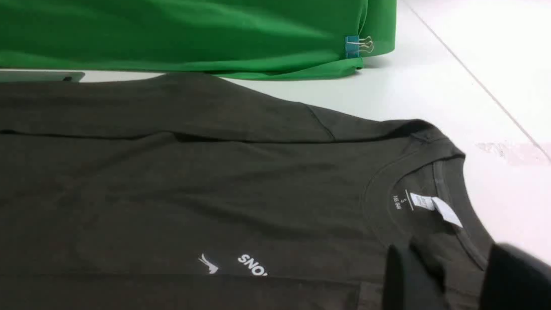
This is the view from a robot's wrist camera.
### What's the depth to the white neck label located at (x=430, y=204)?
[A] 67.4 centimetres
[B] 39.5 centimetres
B

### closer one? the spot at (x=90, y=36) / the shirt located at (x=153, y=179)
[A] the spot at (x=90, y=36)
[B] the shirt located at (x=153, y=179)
B

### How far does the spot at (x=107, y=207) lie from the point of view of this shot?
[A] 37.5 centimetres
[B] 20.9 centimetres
A

